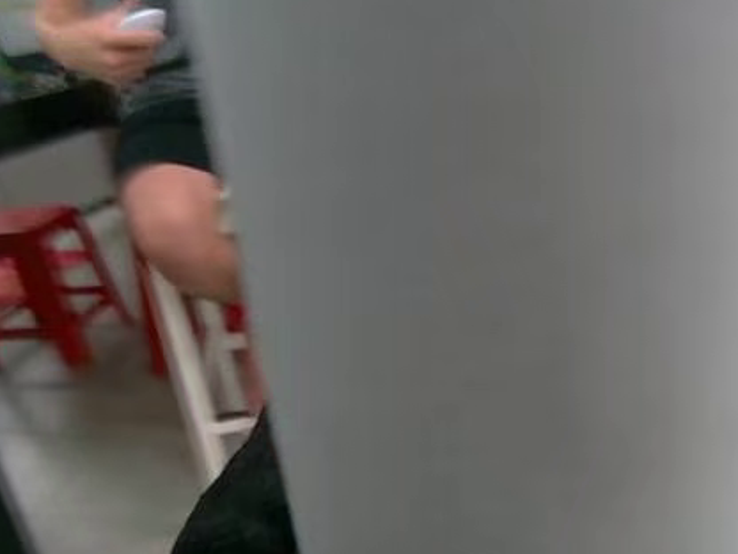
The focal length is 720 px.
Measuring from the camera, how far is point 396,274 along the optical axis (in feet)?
0.198

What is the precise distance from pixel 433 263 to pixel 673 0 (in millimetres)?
26

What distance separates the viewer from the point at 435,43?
5.2 cm

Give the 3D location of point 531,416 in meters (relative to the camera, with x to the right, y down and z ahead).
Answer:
(0.013, 0.011, 0.058)

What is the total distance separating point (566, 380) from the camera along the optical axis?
2.34 inches

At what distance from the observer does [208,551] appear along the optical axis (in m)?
0.068

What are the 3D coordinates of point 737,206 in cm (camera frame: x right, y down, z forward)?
(2.9, -0.6, 5.4)

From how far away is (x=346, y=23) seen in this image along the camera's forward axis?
5.4 cm

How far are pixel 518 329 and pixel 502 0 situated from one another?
0.026m

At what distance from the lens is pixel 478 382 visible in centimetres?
6.1

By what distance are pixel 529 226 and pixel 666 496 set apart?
2.6 centimetres

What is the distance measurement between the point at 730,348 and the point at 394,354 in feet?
0.093

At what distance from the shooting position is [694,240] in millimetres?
55

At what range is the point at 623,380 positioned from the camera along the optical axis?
5.9 centimetres

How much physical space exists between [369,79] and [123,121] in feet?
3.150

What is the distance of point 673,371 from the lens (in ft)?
0.191

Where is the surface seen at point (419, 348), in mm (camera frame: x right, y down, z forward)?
(5, 6, 62)
